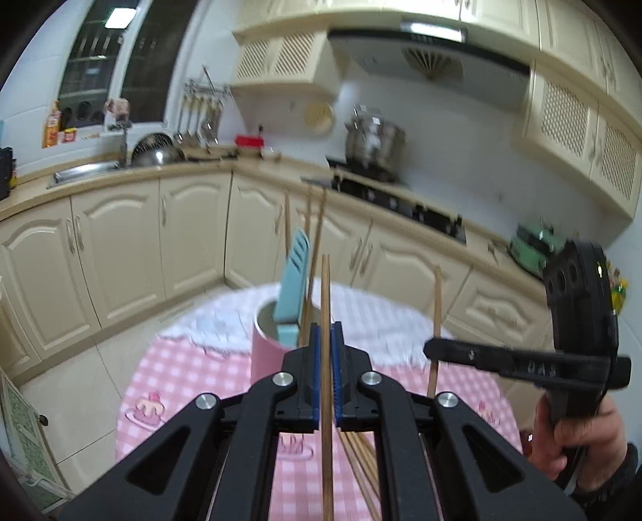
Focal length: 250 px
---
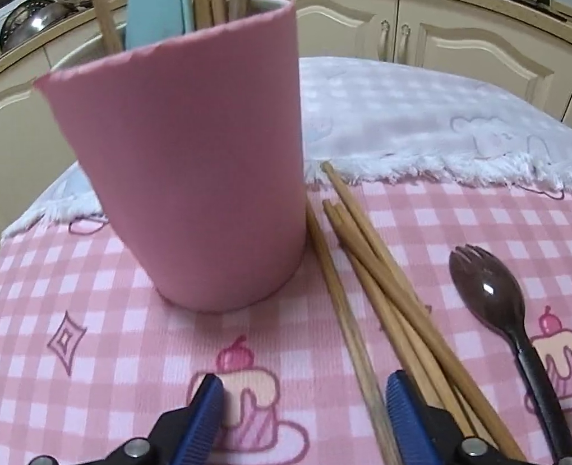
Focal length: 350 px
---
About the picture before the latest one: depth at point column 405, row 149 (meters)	1.24
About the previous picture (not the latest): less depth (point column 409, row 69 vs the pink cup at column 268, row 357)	pink cup at column 268, row 357
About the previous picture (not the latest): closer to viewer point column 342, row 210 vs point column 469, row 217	point column 342, row 210
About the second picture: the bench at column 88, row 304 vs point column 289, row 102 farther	bench at column 88, row 304
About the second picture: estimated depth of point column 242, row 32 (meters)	0.07
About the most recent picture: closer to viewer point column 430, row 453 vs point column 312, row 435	point column 430, row 453
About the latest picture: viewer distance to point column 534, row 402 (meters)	0.10
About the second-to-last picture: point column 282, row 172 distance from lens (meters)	1.18
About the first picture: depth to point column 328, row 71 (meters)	1.10
